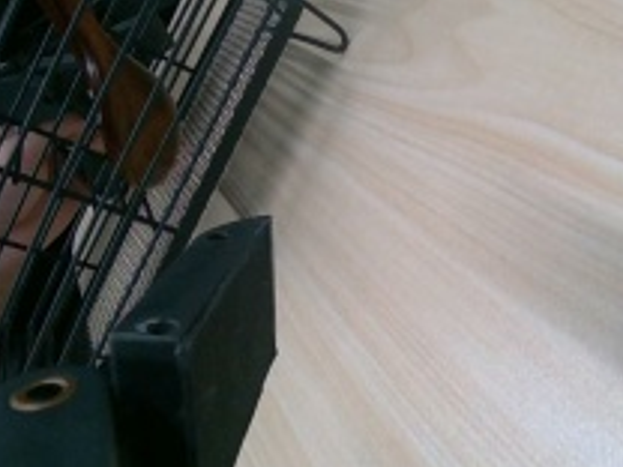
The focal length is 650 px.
**Distance of the point at [471, 255] from the lens? Give it in centimeters.**
17.4 cm

**Please tell me the depth of the point at [468, 423] as seen from the camera. Give it in centimeters.**
15.9 cm

**Say the depth of the point at [597, 70]. Give it in centimeters.**
15.6 cm

**Estimate the camera's range to the point at [232, 208]. Give it in centimeters.**
31.8 cm

**What's the camera's distance to the point at [333, 264]? Give it in centimeters.**
23.1 cm

**Next, the distance between the point at [333, 264] and the point at [417, 85]. Give it in centimeters.**
6.9 cm

**The point at [139, 354]: less than 4 cm from camera?**
nope

**camera to the point at [417, 85] distance pls
Give it in centimeters.**
22.0 cm

